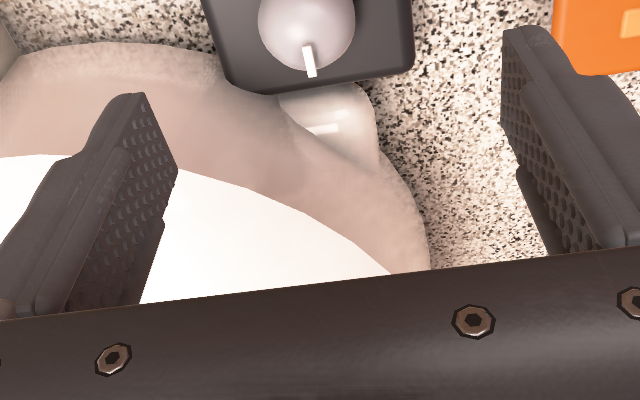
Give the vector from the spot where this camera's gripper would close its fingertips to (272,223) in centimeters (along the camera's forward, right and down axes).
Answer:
(13.8, -2.7, 3.9)

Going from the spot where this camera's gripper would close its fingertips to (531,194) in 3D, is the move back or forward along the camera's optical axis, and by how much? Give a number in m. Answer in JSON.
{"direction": "back", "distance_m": 0.029}

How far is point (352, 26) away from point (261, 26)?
4.9 cm

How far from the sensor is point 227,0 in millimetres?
304

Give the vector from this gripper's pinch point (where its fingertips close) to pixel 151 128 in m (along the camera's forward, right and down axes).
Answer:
(-0.001, -0.048, 0.006)

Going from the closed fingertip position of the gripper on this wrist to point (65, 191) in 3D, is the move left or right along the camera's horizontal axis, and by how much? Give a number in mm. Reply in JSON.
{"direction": "left", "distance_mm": 55}

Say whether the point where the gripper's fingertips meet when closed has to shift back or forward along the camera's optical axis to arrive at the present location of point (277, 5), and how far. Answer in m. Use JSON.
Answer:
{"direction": "forward", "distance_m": 0.129}

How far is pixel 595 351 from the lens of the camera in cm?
5.6

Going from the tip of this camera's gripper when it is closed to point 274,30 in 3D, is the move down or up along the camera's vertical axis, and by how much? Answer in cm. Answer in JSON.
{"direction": "up", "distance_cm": 6.3}

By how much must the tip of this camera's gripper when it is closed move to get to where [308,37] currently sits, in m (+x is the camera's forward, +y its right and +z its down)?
(0.132, -0.007, -0.059)

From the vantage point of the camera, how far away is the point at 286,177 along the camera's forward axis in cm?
30.4

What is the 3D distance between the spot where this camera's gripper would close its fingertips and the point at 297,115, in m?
0.19

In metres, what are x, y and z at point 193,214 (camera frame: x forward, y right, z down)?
(0.278, -0.065, 0.007)

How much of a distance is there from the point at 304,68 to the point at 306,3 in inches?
1.45

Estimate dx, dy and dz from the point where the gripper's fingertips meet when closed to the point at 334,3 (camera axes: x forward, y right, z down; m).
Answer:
(0.129, 0.006, -0.075)

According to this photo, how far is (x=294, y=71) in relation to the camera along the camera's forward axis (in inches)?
13.05

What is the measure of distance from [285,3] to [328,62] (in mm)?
40

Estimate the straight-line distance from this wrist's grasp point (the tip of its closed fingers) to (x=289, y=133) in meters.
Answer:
0.18

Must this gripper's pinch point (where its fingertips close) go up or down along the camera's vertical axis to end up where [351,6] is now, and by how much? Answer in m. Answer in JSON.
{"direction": "up", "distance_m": 0.078}

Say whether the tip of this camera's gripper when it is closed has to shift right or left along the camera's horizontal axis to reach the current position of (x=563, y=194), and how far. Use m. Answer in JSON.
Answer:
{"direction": "right", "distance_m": 0.045}
